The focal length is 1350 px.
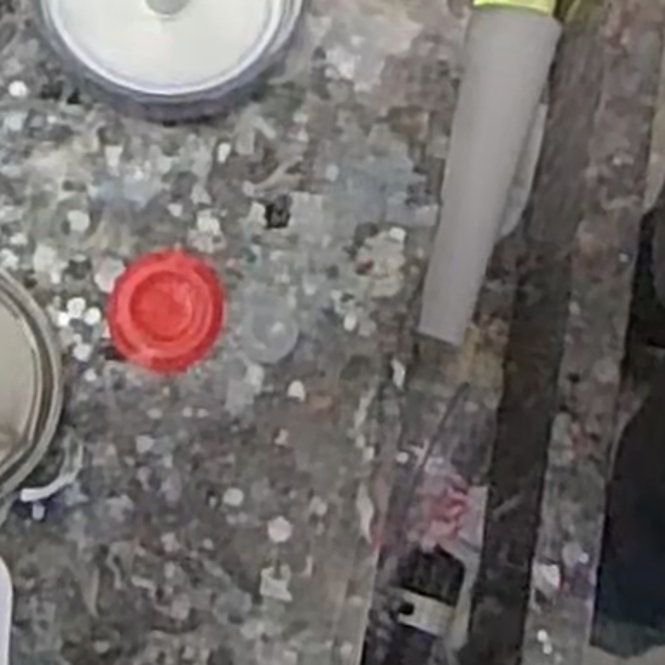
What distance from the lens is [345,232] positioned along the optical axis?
0.522 metres

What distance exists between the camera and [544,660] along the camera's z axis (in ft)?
1.845

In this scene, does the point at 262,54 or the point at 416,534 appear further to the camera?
the point at 416,534

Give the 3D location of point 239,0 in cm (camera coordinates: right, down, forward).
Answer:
(-3.5, -12.6, 50.9)

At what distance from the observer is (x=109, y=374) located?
501 mm

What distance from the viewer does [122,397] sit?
0.500 m

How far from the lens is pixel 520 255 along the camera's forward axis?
2.454ft

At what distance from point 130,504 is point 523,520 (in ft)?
0.633

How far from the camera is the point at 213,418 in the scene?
50.3cm

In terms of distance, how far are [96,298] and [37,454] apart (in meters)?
0.063

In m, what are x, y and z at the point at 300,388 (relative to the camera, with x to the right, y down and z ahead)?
(-0.012, 0.021, 0.509)

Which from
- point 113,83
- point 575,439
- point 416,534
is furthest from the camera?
point 416,534

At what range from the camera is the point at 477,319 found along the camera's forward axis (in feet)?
2.459

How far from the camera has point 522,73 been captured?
2.423 ft

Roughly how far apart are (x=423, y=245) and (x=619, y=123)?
0.445 feet

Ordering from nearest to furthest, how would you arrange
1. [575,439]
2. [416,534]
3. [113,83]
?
[113,83] < [575,439] < [416,534]

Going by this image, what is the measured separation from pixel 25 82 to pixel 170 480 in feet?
0.543

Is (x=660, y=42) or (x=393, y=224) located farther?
(x=660, y=42)

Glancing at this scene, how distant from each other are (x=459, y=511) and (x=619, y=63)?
247mm

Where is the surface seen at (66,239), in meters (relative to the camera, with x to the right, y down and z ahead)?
(-0.101, -0.035, 0.508)

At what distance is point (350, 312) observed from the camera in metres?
0.515

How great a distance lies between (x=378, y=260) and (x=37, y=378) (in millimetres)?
137
